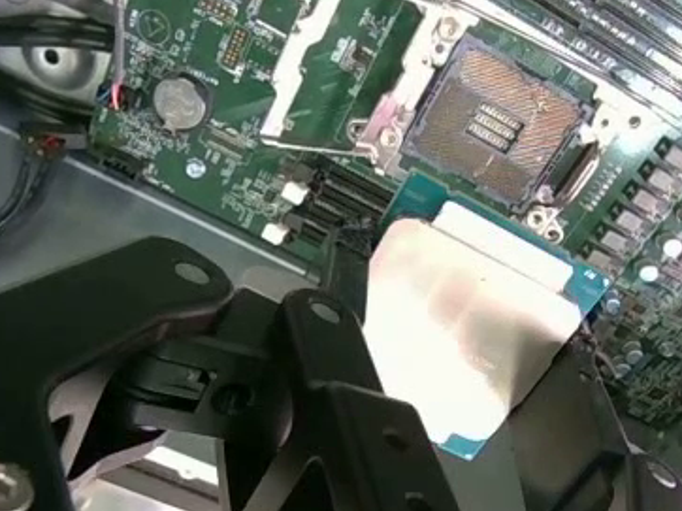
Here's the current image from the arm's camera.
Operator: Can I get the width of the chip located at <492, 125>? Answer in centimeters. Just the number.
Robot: 5.6
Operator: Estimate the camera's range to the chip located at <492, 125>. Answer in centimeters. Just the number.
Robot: 29.3
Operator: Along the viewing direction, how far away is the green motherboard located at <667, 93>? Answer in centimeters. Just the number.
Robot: 28.5
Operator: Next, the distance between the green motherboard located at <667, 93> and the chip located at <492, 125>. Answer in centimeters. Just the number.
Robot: 6.8
